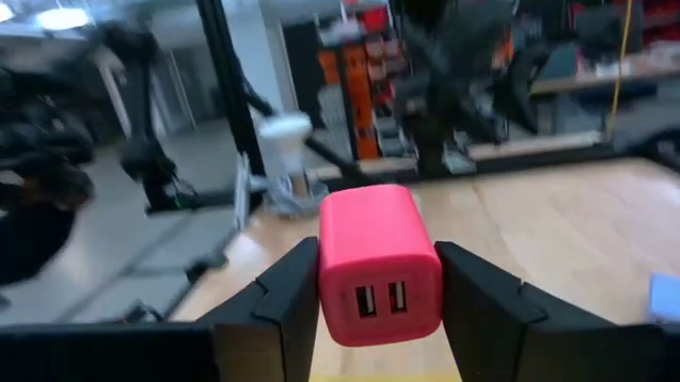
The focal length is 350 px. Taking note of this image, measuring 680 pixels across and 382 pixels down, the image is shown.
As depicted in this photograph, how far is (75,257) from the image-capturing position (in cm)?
265.8

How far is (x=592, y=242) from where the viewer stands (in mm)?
406

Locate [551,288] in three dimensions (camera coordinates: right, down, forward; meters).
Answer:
(0.217, 0.101, 0.350)

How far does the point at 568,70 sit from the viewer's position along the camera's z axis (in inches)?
74.99

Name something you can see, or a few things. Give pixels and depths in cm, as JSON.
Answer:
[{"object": "red-pink USB charger cube", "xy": [378, 265], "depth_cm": 8.2}]

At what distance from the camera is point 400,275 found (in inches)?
3.24

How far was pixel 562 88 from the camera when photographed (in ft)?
6.343

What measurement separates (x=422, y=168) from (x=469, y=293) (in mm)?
608

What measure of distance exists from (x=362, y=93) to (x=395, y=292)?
253.4 cm

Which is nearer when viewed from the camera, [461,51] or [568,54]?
[461,51]

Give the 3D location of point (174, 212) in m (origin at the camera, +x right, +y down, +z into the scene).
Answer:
(-0.367, 0.049, 0.766)

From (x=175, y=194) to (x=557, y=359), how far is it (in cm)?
82.7

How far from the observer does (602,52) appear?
230.8 cm

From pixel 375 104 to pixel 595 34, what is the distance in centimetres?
159.8

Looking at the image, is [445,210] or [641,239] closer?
[641,239]

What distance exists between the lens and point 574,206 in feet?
1.611

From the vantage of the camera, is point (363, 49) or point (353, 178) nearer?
point (353, 178)

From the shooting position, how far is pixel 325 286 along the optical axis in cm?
8.3
